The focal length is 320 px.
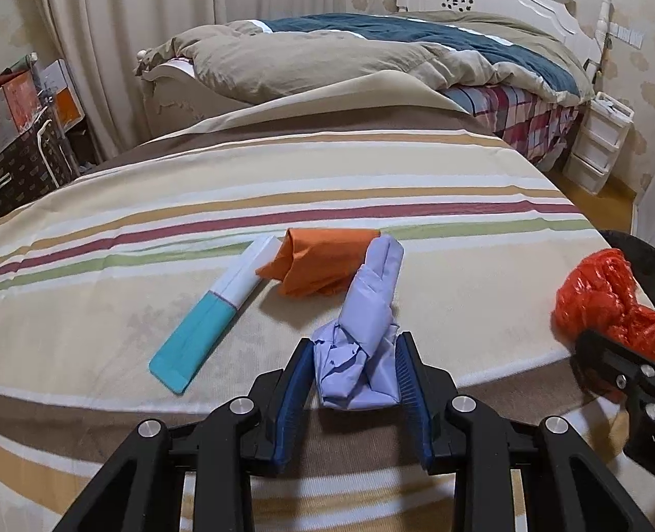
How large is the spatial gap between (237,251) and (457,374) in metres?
0.135

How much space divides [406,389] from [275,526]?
0.073 metres

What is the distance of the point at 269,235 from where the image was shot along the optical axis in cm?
17.1

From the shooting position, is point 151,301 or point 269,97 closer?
point 151,301

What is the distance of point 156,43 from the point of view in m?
1.214

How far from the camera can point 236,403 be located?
0.078 meters

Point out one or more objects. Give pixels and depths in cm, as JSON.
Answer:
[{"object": "striped tabletop", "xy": [94, 252], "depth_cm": 18.5}, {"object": "crumpled lilac paper", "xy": [358, 360], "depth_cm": 10.7}]

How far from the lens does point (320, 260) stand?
0.137 meters

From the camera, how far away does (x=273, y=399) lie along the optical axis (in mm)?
81

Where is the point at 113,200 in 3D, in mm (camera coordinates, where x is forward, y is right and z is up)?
(228, -191, 58)

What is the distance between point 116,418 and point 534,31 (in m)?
2.152

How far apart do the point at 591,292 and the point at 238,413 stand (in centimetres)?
15.9

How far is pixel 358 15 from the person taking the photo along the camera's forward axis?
140.1 cm

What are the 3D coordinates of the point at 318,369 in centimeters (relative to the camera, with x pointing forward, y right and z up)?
(10.9, -0.3, -3.7)

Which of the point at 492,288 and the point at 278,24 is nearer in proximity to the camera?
the point at 492,288

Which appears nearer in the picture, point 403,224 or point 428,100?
point 403,224

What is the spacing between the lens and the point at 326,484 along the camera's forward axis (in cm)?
9.8

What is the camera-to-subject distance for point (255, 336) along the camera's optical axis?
0.142 m
